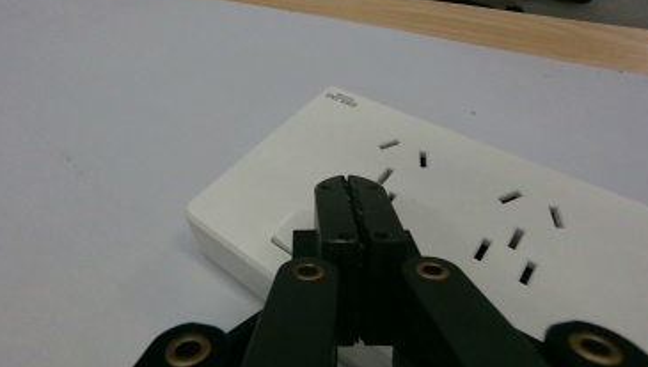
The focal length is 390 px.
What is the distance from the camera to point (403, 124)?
0.491 feet

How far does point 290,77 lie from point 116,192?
111 mm

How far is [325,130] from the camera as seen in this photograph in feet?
0.494

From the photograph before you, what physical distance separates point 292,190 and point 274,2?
0.865ft

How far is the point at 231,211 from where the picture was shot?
127mm

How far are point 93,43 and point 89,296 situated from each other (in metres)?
0.203

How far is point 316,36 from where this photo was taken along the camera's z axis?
0.819 ft

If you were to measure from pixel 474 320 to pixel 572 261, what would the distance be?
0.224ft

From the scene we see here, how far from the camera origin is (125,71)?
235 millimetres

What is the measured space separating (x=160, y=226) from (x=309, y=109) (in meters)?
0.078

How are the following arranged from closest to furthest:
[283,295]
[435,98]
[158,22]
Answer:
[283,295]
[435,98]
[158,22]

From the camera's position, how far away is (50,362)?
0.394ft

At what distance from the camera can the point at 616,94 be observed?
0.194m

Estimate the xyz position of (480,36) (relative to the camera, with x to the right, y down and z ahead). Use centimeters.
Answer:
(11.3, -10.7, 28.1)

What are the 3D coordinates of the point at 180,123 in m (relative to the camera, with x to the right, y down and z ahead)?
(-0.075, -0.032, 0.199)

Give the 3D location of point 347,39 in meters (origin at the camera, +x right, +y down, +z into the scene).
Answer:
(0.014, -0.091, 0.244)

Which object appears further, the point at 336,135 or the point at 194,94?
the point at 194,94

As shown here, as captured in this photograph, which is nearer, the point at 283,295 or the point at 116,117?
the point at 283,295

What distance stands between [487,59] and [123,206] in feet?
0.671

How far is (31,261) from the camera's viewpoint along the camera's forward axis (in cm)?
14.6

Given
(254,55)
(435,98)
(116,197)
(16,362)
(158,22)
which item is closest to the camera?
(16,362)

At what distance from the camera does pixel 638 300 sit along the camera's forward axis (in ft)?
0.328

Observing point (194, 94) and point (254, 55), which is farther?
point (254, 55)
